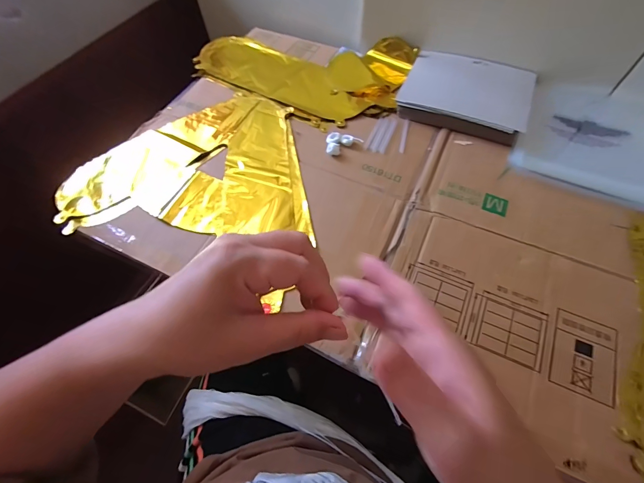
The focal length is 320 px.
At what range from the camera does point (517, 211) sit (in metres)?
0.466

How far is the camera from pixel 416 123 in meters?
0.566

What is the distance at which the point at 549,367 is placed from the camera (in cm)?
36.4

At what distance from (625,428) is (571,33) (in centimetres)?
59.5

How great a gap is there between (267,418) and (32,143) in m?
0.855

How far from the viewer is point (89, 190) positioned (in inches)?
20.07

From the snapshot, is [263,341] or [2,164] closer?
[263,341]

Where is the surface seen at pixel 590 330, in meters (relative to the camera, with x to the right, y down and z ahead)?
(0.318, 0.106, 0.382)

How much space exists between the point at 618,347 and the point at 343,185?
1.297 ft

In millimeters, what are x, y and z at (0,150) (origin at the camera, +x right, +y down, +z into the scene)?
(-727, -205, 728)

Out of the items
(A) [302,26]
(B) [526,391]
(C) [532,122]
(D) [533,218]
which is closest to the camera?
(B) [526,391]

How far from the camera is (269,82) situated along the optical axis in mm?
633

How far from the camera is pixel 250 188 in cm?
49.4

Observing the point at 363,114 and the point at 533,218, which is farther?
the point at 363,114

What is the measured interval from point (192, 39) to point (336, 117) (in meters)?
0.707

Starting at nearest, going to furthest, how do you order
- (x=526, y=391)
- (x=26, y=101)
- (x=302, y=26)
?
(x=526, y=391)
(x=26, y=101)
(x=302, y=26)

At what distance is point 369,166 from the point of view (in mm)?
515

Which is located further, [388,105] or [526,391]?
[388,105]

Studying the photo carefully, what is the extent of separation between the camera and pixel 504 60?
617 mm

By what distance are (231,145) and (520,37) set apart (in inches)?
22.26

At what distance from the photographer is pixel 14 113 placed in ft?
2.352

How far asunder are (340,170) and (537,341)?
350 millimetres

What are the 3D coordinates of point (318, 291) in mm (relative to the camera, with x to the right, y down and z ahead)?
(-2, 29, 185)
